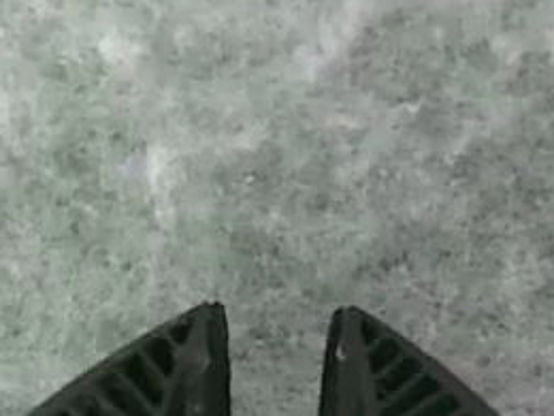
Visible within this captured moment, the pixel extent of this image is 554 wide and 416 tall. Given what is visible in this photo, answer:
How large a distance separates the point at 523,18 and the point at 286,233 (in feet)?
0.14

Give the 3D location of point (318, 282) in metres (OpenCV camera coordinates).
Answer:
(0.006, 0.010, 0.136)

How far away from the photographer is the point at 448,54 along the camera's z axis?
13.3 centimetres

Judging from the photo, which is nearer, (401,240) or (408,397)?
(408,397)

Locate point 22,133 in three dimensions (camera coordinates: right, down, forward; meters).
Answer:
(-0.034, -0.010, 0.130)

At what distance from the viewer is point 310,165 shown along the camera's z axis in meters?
0.13

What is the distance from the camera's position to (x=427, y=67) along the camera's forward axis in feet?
0.44

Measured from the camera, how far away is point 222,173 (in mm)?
133

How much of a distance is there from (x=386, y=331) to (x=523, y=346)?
0.03 meters

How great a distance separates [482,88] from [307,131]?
25 mm

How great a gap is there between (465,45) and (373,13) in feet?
0.04

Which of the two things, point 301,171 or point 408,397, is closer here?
point 408,397

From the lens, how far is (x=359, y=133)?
133 millimetres

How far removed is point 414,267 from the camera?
13.6cm

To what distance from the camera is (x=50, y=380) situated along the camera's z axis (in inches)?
5.29

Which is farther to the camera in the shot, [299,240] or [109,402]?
[299,240]

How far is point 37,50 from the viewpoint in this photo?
129 mm

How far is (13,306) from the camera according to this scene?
13.3 cm

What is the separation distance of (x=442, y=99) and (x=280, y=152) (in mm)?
24

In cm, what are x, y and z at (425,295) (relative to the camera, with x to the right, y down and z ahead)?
(2.1, 1.2, 13.7)
